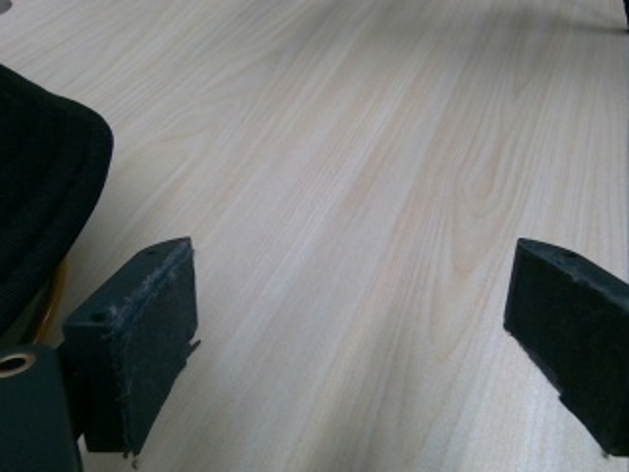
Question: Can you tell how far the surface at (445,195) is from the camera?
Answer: around 22.4cm

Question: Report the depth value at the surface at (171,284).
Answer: around 8.1cm

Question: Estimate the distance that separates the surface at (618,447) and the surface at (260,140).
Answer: around 22.2cm

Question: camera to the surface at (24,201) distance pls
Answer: around 10.6cm

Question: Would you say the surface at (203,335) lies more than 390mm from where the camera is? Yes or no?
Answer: no

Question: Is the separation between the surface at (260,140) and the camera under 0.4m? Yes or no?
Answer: yes

